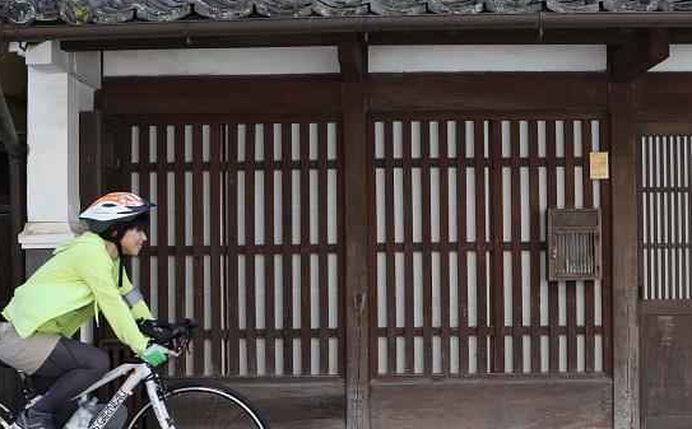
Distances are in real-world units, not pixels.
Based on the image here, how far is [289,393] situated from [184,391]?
7.94ft

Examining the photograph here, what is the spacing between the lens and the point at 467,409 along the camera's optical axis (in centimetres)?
879

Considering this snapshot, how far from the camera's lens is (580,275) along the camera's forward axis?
8694mm

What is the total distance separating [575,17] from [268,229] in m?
3.32

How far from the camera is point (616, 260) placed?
8.74 m

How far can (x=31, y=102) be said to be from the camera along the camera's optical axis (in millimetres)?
8268

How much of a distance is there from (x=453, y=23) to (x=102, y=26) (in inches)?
94.4

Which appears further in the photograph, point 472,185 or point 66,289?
point 472,185

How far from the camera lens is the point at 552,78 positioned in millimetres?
8717

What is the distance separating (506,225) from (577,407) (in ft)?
5.42

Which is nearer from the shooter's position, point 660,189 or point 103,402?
point 103,402

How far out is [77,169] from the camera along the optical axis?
8.44 m

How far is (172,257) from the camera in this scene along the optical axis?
8973 mm

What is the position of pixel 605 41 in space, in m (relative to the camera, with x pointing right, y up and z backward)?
(2.02, 1.35, -8.02)

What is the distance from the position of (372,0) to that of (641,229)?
129 inches

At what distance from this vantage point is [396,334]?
29.2 ft

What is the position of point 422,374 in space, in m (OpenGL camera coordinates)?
(0.65, -1.37, -8.87)

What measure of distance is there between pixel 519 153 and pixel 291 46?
214 cm

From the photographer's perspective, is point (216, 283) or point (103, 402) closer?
point (103, 402)

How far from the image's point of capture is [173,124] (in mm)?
8979

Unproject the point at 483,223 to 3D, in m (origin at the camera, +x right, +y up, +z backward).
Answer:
(1.18, -0.08, -8.87)
